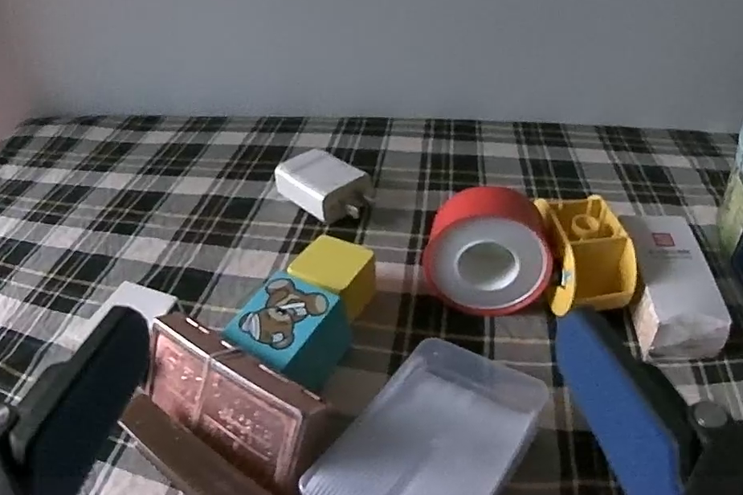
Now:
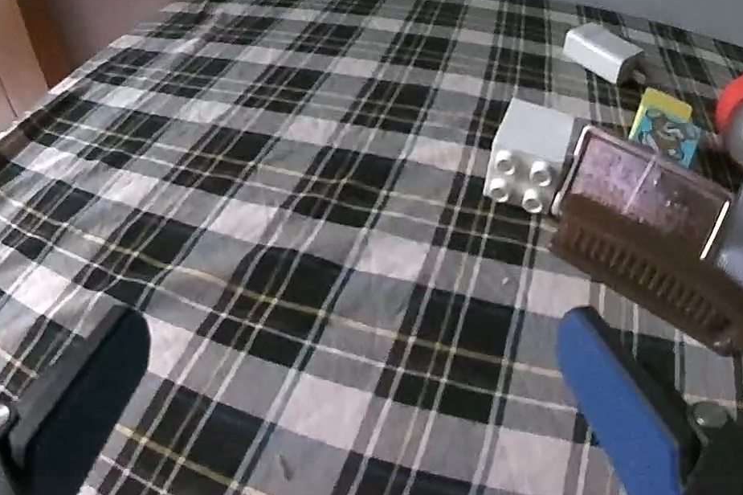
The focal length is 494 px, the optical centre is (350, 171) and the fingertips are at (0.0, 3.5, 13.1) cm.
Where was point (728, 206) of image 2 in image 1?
[298, 421]
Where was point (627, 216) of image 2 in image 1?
[190, 425]
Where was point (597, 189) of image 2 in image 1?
[159, 392]
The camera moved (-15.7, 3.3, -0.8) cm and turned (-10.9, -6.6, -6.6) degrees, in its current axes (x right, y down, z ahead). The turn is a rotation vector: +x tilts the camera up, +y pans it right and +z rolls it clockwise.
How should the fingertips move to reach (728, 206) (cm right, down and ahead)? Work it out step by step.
Same point in image 1: (298, 421)
Lens distortion: too large to triangulate
Estimated depth: about 15.5 cm
Right of the camera: about 15.1 cm
Down from the camera: about 1.4 cm
From the fingertips = (right, down, depth) - fingertips = (15.1, 1.4, 15.5) - (0.0, 3.5, 13.1) = (15.1, -2.1, 2.4) cm
Between the fingers? no
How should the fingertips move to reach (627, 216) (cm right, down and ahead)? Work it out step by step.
Same point in image 1: (190, 425)
Lens distortion: too large to triangulate
Estimated depth: about 18.2 cm
Right of the camera: about 11.5 cm
Down from the camera: about 1.9 cm
From the fingertips = (right, down, depth) - fingertips = (11.5, 1.9, 18.2) - (0.0, 3.5, 13.1) = (11.5, -1.6, 5.1) cm
Between the fingers? no
